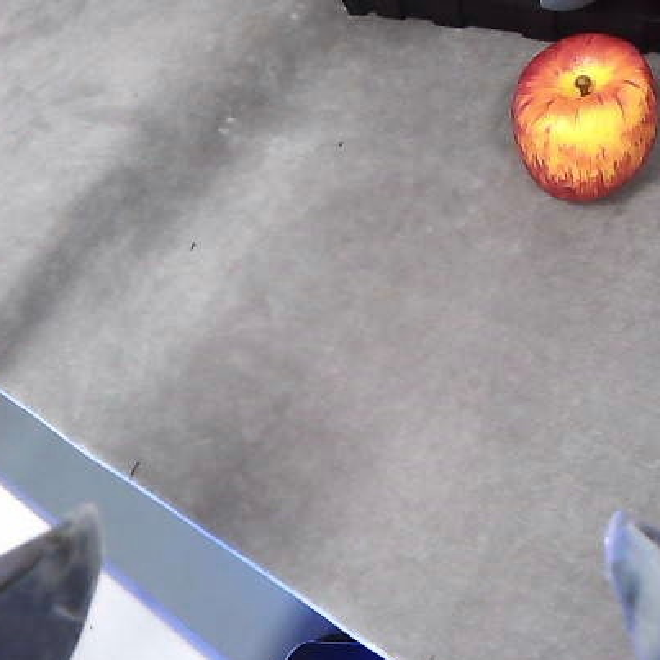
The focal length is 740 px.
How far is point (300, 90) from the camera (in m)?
0.522
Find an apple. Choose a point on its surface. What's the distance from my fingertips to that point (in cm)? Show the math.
Where the fingertips would meet: pixel (359, 533), depth ≈ 13.4 cm
Apple: pixel (585, 97), depth ≈ 34.4 cm
Ahead = object depth - fingertip depth = 34.4 - 13.4 = 21.0 cm
Right of the fingertips ≈ 10.4 cm
Down from the fingertips ≈ -16.2 cm
Straight-line distance = sqrt(ahead^2 + right^2 + down^2) = sqrt(21.0^2 + 10.4^2 + (-16.2)^2) = 28.5 cm
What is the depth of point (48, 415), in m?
0.497
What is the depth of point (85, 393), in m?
0.491
